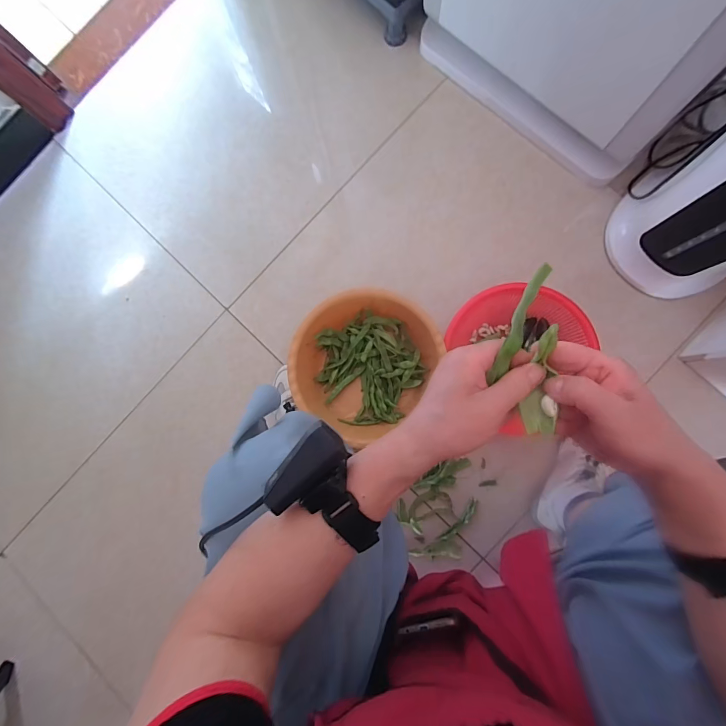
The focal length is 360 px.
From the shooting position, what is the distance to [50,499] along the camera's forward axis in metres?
0.78

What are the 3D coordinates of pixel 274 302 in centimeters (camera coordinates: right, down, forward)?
(-20.6, -14.0, 83.3)

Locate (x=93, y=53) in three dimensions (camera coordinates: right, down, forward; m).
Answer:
(-0.643, -0.738, 0.854)

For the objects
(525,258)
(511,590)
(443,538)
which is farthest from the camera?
(525,258)

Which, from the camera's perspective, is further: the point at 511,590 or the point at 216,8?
the point at 216,8

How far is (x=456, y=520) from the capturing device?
73.2cm

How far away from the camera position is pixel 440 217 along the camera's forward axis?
805 mm

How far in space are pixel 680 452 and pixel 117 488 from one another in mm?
949

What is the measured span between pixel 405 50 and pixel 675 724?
3.809 feet

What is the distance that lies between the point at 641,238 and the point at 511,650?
2.437 ft

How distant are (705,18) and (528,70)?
0.30 m

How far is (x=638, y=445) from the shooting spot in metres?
0.24

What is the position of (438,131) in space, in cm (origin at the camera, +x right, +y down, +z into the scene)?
(17.7, -54.3, 83.9)

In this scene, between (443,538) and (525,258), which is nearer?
(443,538)

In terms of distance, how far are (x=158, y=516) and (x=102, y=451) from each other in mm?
190

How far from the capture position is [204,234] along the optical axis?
0.85 m

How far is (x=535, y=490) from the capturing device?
74.2 centimetres

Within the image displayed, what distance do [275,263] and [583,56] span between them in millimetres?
699

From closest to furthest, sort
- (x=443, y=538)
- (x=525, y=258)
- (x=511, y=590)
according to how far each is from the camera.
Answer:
(x=511, y=590), (x=443, y=538), (x=525, y=258)

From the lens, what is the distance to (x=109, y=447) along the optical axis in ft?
2.61

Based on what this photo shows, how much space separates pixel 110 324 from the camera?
2.750 ft

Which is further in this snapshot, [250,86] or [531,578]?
[250,86]

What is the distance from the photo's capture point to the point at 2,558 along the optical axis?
0.75 meters
